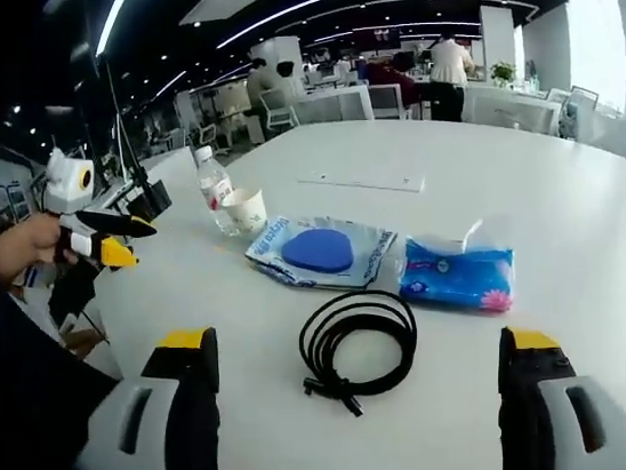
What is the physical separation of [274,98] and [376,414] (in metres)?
3.422

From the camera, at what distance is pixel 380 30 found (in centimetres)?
228.5

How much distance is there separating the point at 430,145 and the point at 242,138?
4.869 metres

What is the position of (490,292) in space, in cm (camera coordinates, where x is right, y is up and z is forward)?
(19.2, -6.7, 20.9)

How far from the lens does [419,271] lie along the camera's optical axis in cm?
26.2

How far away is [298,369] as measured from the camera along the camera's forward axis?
23.9 cm

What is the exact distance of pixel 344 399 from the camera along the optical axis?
0.632 ft

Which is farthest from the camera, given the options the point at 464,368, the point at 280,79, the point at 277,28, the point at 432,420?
the point at 277,28

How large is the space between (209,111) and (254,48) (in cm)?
189.3

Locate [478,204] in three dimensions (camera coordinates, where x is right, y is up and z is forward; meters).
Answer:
(0.300, 0.055, 0.369)

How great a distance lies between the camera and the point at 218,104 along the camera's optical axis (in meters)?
4.905

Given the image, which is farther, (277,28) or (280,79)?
(277,28)

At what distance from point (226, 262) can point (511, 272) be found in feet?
1.434

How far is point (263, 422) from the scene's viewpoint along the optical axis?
19.5cm

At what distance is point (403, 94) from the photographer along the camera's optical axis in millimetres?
1858

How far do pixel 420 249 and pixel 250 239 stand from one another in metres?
0.305

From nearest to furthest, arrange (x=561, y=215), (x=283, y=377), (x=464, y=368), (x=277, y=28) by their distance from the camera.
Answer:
1. (x=464, y=368)
2. (x=283, y=377)
3. (x=561, y=215)
4. (x=277, y=28)

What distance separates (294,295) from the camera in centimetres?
32.5

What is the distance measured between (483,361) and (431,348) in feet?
0.201

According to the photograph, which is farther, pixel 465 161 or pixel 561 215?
pixel 465 161

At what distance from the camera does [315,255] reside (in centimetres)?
35.5

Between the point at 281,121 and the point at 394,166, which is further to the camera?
the point at 281,121

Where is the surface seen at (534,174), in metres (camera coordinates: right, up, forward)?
(0.529, 0.145, 0.393)
